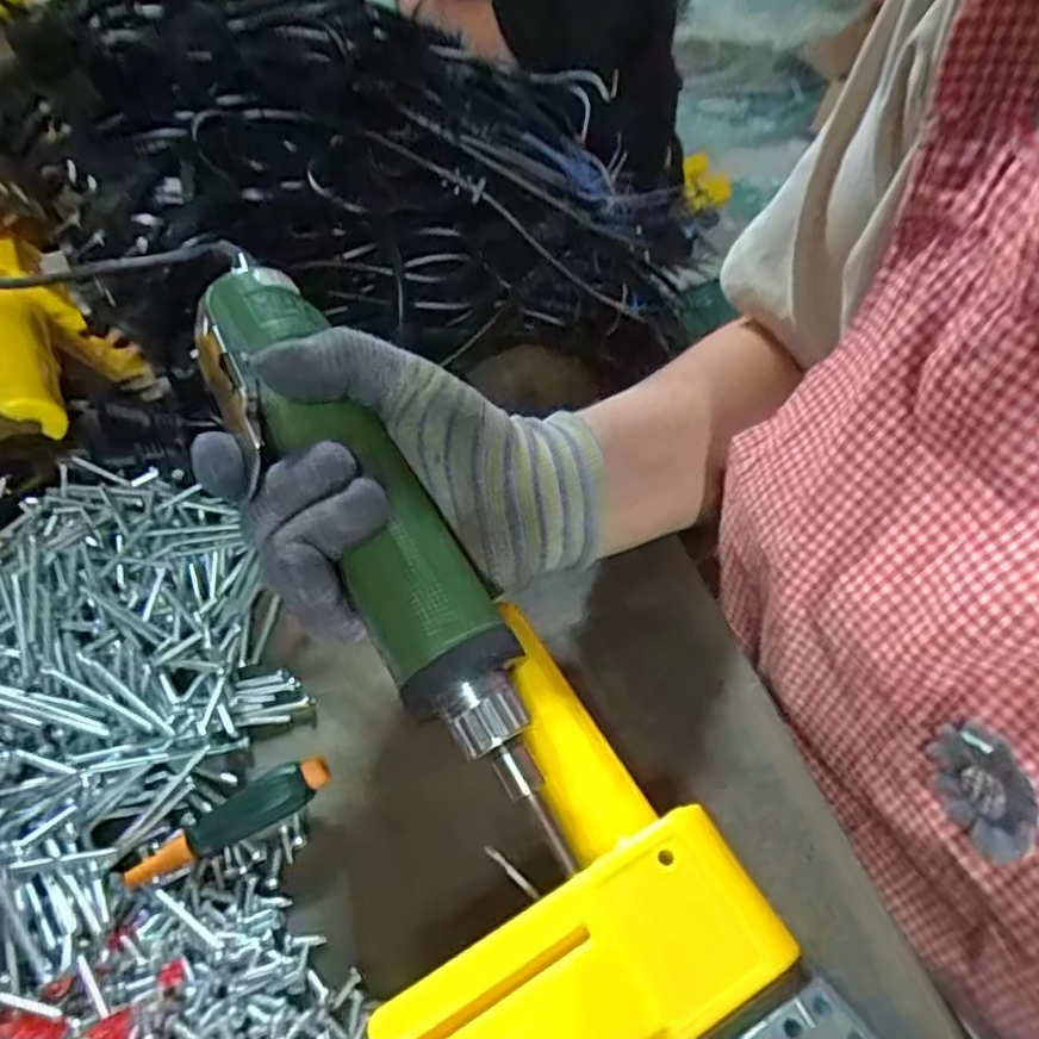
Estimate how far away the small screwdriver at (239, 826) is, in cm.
25.8
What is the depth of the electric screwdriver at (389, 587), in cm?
24.1
